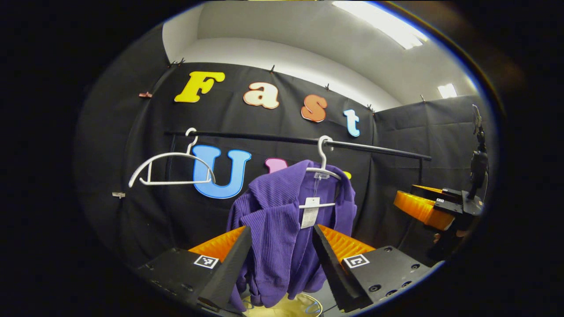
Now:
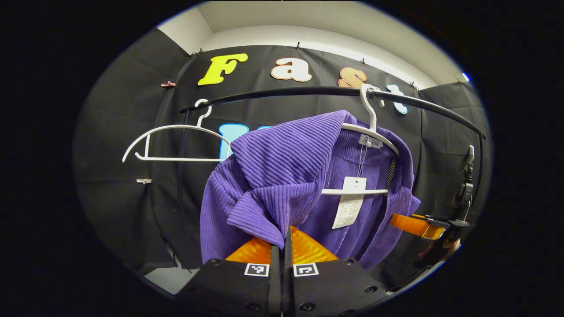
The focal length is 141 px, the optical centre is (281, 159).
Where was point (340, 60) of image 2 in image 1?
[307, 87]
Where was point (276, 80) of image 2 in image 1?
[248, 105]
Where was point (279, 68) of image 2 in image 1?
[251, 93]
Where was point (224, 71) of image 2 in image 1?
[200, 90]
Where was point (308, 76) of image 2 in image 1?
[276, 103]
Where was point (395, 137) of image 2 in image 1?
[338, 170]
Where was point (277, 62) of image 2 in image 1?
[251, 86]
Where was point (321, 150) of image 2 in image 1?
[295, 187]
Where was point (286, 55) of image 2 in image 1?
[260, 79]
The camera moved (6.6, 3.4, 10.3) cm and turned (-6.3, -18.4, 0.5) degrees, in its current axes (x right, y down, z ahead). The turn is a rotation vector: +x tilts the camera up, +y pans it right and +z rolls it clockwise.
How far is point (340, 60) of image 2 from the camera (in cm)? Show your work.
In image 1: (307, 87)
Lens distortion: too large to triangulate
Estimated depth ~ 65.3 cm
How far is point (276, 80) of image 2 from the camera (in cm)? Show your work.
In image 1: (248, 105)
Lens distortion: too large to triangulate
Estimated depth ~ 63.7 cm
